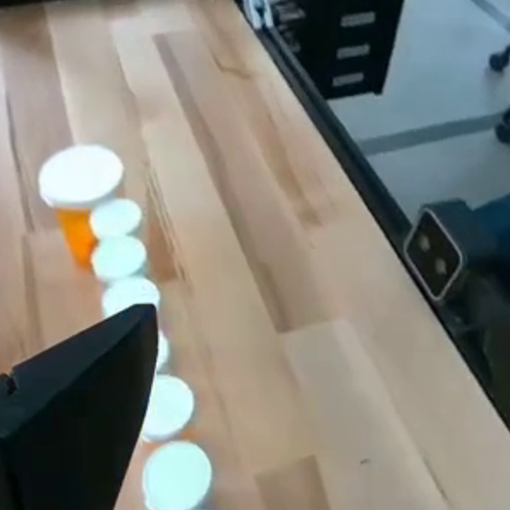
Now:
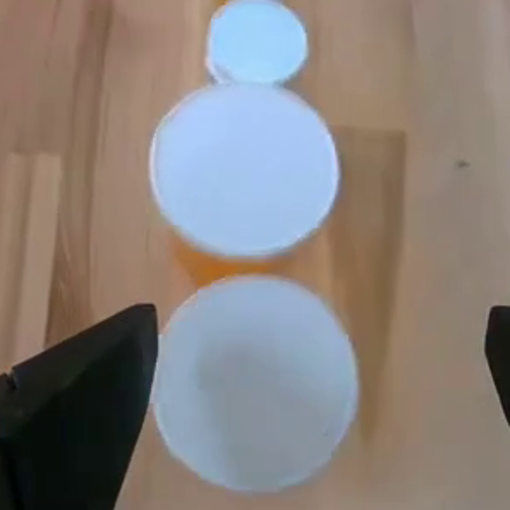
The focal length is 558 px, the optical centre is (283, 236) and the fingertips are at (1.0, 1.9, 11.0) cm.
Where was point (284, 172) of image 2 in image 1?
out of view
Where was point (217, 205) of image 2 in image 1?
out of view
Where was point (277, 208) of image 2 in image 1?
out of view
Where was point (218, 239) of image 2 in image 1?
out of view
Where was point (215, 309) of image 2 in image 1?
out of view
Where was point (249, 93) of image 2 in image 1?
out of view
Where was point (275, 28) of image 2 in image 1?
[185, 458]
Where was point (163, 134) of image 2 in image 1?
out of view
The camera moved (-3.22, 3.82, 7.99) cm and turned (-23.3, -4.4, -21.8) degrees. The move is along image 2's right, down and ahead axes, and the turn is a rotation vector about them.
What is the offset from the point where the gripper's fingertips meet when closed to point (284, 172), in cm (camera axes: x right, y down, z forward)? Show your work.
Match in image 1: out of view, so can't triangulate
Depth by eye ≈ 14.1 cm
Right of the camera = (x - centre x) · depth / focal length = (284 - 283) · 14.1 / 558 = 0.0 cm
Down from the camera = (y - centre y) · depth / focal length = (172 - 236) · 14.1 / 558 = -1.6 cm
Offset = (right, down, depth) - fingertips = (0.0, -1.6, 14.1) - (1.0, 1.9, 11.0) = (-1.0, -3.5, 3.1) cm
If I closed now, would that point be between the fingertips? no
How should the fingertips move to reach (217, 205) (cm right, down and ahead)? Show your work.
Match in image 1: out of view, so can't triangulate
Depth by eye ≈ 13.5 cm
Right of the camera = (x - centre x) · depth / focal length = (217 - 283) · 13.5 / 558 = -1.6 cm
Down from the camera = (y - centre y) · depth / focal length = (205 - 236) · 13.5 / 558 = -0.8 cm
Offset = (right, down, depth) - fingertips = (-1.6, -0.8, 13.5) - (1.0, 1.9, 11.0) = (-2.6, -2.7, 2.5) cm
If I closed now, would that point be between the fingertips? no
